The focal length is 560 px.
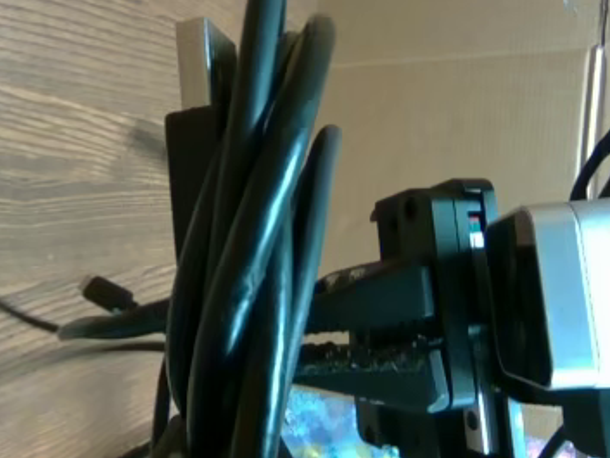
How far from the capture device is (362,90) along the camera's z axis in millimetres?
1018

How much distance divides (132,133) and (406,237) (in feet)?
1.45

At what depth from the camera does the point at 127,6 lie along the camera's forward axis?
1.829ft

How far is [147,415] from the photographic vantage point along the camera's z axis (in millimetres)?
628

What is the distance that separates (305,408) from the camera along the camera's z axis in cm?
109.2

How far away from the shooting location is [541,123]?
919mm

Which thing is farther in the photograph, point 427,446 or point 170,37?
point 170,37

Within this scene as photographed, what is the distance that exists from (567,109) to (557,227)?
2.789ft

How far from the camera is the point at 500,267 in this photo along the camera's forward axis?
184 millimetres

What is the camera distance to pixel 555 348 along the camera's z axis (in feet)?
0.45

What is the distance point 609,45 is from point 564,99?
0.300 feet

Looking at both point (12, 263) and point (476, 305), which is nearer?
point (476, 305)

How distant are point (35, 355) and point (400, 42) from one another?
30.91 inches

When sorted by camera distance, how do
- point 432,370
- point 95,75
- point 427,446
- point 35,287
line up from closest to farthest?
point 432,370, point 427,446, point 35,287, point 95,75

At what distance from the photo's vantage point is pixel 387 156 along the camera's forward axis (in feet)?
3.30

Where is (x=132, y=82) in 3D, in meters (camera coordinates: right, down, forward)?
(-0.181, -0.153, 0.572)

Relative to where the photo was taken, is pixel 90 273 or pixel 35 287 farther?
pixel 90 273

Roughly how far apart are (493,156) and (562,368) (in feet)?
2.80

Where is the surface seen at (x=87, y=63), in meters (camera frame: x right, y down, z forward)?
(-0.204, -0.156, 0.509)

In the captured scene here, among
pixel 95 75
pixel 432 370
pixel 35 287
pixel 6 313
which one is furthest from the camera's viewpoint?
pixel 95 75

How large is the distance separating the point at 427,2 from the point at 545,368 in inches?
36.98

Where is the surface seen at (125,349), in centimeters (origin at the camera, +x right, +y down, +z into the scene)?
(-19.4, 13.0, 58.3)

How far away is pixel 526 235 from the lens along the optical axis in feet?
0.51
